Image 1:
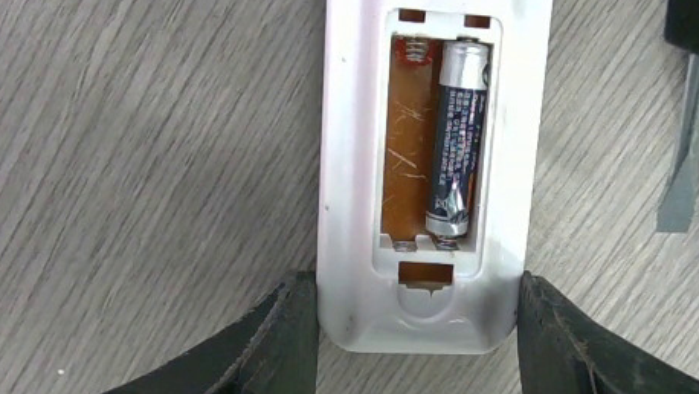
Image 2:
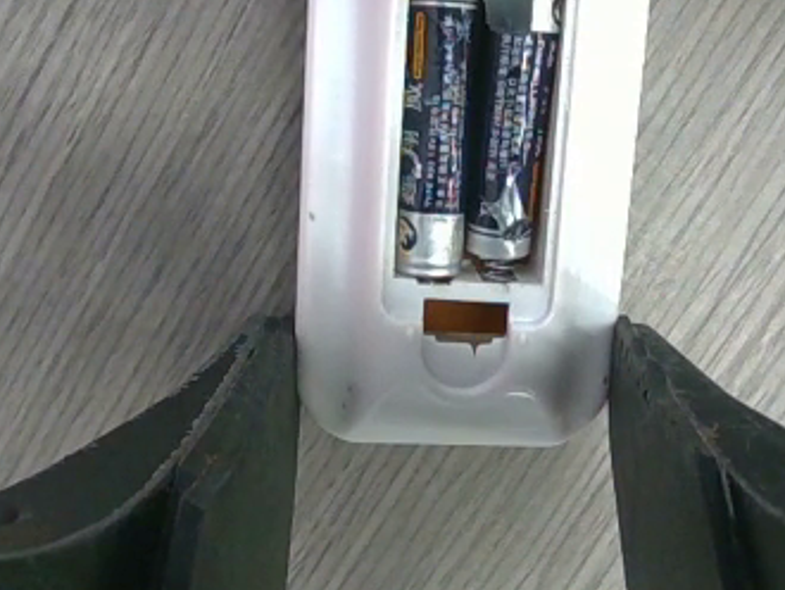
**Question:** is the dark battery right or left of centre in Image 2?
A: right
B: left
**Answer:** A

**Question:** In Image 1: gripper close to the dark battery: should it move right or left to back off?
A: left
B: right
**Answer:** A

